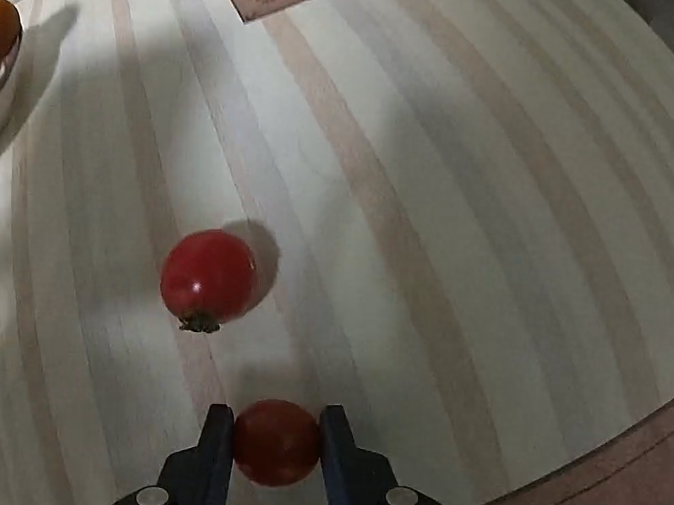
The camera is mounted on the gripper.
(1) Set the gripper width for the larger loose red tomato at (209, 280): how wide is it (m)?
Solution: Around 0.030 m
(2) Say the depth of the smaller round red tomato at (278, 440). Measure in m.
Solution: Around 0.108 m
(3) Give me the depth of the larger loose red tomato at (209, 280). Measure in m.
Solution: Around 0.116 m
